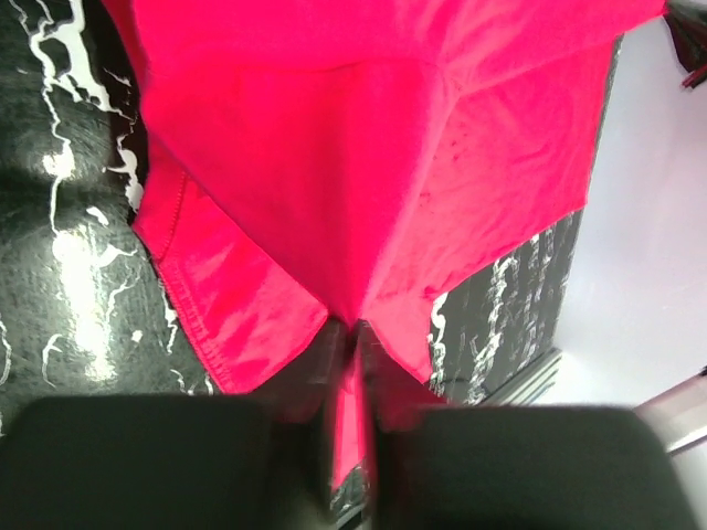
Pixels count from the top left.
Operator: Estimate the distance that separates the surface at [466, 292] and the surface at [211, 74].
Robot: roughly 369 mm
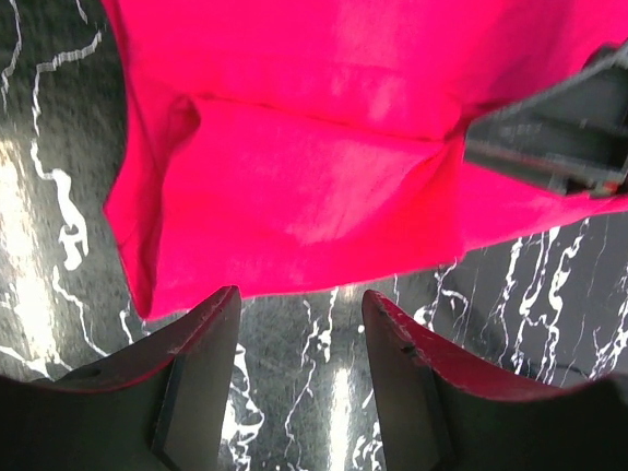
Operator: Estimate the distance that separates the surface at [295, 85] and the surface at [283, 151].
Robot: roughly 36 mm
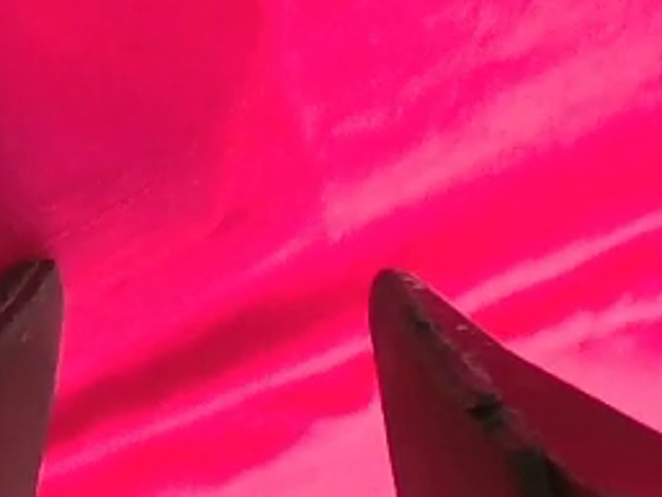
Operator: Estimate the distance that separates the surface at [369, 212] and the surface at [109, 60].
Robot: roughly 56 mm
